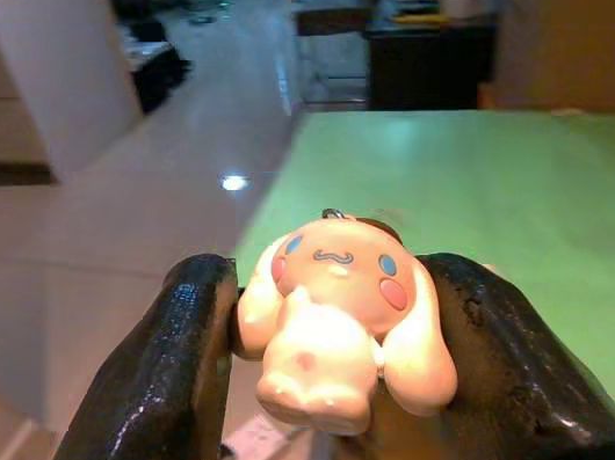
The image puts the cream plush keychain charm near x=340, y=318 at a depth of 80 millimetres.
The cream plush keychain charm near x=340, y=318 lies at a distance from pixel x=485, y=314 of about 23 millimetres.
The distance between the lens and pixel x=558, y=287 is 353 millimetres.
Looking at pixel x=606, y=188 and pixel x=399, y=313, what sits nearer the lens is pixel x=399, y=313.
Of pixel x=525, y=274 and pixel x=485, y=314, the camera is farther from pixel x=525, y=274.
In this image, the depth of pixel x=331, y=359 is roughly 76 millimetres.
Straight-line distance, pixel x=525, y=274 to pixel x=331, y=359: 338 millimetres.
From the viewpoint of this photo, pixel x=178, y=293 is 77 millimetres away.
